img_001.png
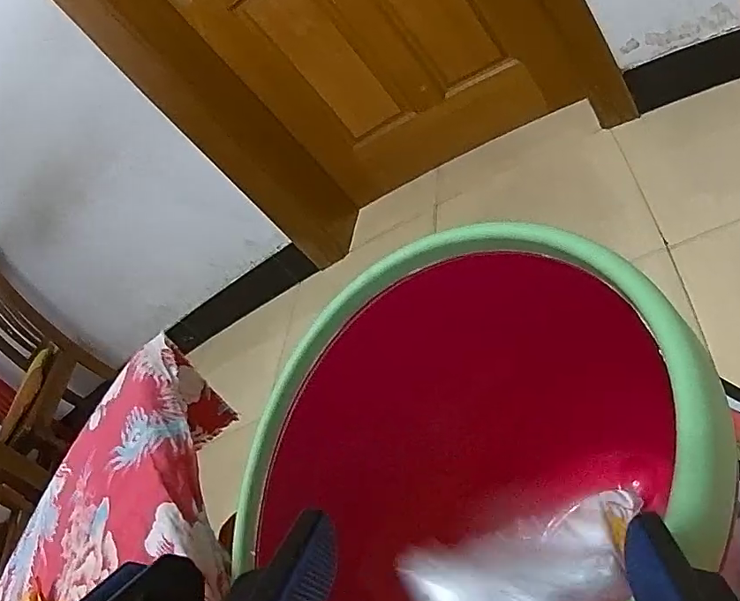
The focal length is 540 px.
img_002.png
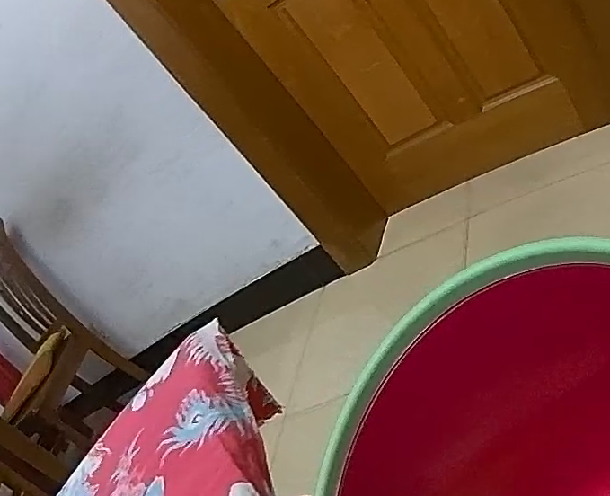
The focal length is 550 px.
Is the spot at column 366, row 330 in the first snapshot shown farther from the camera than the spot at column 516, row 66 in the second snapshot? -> No
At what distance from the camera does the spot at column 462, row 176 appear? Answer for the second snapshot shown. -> About 158.1 cm
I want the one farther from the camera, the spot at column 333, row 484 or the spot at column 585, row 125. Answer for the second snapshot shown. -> The spot at column 585, row 125
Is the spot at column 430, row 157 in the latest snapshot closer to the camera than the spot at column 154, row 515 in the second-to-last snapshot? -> No
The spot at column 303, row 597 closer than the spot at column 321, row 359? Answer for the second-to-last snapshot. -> Yes
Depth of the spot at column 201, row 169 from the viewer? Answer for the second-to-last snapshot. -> About 143.7 cm
